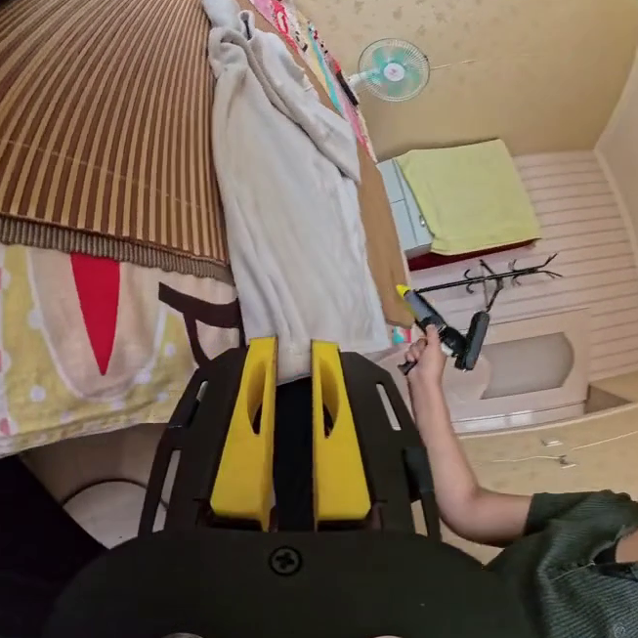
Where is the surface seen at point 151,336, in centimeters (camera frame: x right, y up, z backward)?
(-9.3, -0.8, -13.6)

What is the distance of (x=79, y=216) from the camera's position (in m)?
0.102

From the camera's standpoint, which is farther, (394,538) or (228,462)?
(228,462)

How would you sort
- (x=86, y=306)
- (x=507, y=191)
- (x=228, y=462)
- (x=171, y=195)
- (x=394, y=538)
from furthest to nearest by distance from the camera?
(x=507, y=191), (x=171, y=195), (x=86, y=306), (x=228, y=462), (x=394, y=538)

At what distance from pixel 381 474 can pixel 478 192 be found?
2665mm

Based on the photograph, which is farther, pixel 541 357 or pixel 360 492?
pixel 541 357

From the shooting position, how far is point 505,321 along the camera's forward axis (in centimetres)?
216.0

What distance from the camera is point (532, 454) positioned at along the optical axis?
1103 mm

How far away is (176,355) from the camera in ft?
0.496

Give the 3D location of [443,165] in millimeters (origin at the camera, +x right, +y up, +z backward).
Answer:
(1117, 1383, -2142)

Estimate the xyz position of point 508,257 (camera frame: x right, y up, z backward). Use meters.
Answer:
(1.702, 0.583, -2.130)

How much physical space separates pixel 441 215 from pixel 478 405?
1.756 m

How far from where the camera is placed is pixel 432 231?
2125 millimetres

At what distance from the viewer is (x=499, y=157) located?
198.5 centimetres

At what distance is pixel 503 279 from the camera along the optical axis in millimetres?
2157

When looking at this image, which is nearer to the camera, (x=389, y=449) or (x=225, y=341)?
(x=389, y=449)

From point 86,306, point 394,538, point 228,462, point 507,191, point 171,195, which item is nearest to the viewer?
point 394,538

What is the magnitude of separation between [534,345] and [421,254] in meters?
1.325

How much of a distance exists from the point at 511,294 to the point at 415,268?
0.938m

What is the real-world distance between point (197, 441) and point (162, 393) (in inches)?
3.92

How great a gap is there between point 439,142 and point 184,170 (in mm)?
2757

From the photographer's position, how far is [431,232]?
212.8cm

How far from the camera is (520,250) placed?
208.2cm
